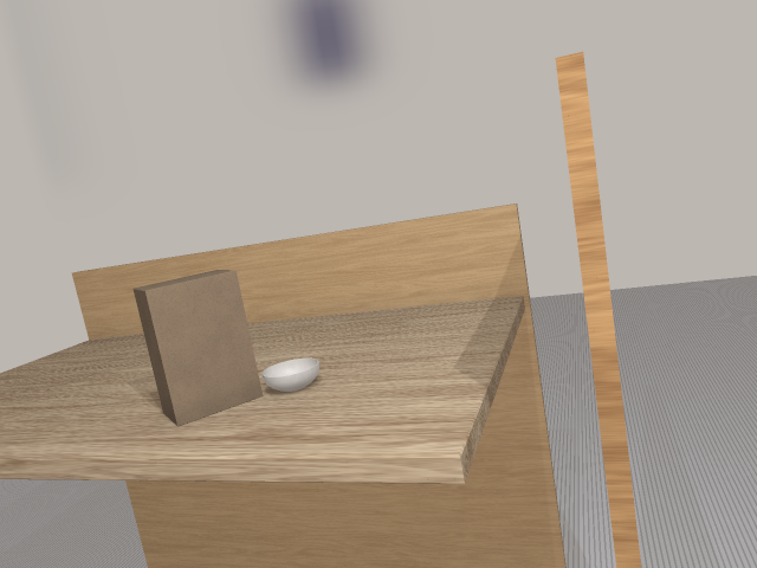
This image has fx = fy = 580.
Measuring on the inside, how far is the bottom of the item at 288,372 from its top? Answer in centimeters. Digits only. 2.6
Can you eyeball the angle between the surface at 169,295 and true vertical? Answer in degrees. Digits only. 0
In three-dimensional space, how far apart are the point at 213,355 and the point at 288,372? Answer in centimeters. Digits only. 12.9
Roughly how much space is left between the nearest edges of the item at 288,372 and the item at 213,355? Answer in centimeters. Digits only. 0.5
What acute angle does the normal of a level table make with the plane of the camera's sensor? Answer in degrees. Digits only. 9
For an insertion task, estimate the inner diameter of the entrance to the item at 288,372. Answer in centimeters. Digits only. 7.9
